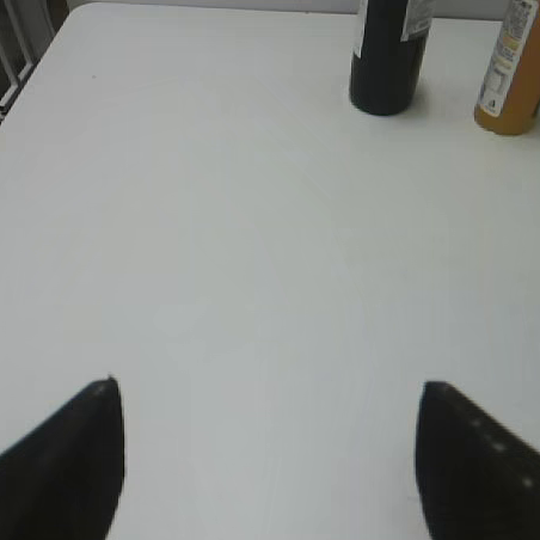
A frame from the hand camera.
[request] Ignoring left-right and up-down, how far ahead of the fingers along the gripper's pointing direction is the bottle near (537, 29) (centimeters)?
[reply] 37.7
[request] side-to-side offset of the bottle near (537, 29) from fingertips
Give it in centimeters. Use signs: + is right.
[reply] 20.5
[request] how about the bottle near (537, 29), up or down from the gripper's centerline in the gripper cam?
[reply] up
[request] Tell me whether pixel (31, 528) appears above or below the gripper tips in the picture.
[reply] below
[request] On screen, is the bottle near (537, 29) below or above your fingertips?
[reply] above
